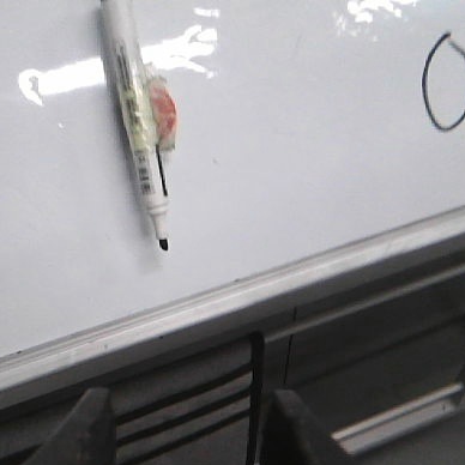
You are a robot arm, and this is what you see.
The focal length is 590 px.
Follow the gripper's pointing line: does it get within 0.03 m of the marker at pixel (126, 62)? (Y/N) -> N
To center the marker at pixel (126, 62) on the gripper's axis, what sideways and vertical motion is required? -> left by 0.030 m, up by 0.062 m
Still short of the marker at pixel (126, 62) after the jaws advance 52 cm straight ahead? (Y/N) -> N
